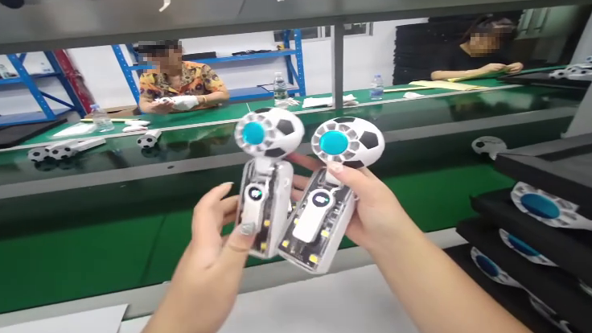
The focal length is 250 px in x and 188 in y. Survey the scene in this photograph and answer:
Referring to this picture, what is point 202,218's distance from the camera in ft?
0.69

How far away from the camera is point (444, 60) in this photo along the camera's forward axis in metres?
1.71

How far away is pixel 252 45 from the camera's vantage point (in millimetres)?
2916

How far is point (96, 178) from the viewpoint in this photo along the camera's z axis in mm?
633

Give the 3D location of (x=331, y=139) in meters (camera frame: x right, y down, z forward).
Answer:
(0.031, -0.032, 0.230)

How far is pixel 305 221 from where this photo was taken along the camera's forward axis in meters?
0.24

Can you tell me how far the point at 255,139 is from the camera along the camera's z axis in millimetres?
224

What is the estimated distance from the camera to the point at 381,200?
232 millimetres

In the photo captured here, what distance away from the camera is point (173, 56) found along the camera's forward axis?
3.844ft

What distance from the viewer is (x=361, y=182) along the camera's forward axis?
227 millimetres

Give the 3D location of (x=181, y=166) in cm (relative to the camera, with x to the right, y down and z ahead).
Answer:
(-33.4, 0.3, 72.2)

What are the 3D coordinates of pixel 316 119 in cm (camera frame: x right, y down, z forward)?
(9.9, -30.7, 124.1)
